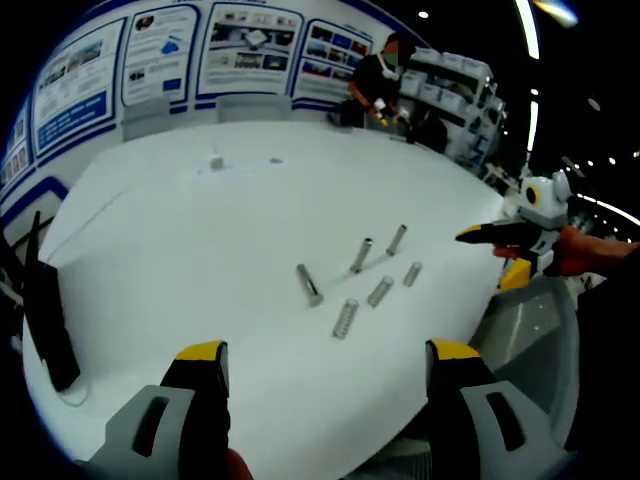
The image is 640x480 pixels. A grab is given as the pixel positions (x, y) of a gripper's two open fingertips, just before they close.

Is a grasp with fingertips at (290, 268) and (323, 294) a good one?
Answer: No

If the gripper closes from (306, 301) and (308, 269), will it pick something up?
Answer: No

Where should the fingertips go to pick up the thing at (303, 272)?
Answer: [[294, 284], [317, 278]]

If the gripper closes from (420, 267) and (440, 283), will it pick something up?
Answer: No

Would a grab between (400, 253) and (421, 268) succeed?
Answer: No

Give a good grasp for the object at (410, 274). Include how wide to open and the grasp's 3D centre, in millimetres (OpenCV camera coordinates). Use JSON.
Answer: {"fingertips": [[403, 263], [424, 279]], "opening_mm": 46, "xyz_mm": [150, 44, 328]}

